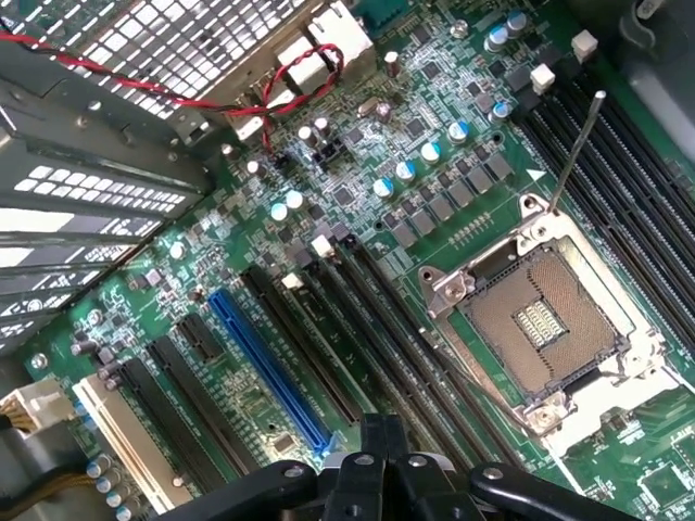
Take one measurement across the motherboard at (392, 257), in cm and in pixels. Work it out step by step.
Real size ≈ 26.0 cm
Endpoints: (138, 254), (687, 261)
Apparent size = √((687 − 138)² + (261 − 254)²) = 549 px
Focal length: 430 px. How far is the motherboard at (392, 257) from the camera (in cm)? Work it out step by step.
Depth = focal length × real size ÷ apparent size = 430 × 26.0 ÷ 549 = 20.4 cm
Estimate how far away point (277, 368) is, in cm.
20.8
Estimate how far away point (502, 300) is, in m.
0.196
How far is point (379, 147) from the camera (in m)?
0.202
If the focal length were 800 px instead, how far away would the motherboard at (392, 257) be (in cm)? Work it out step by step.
Depth = focal length × real size ÷ apparent size = 800 × 26.0 ÷ 549 = 37.9 cm
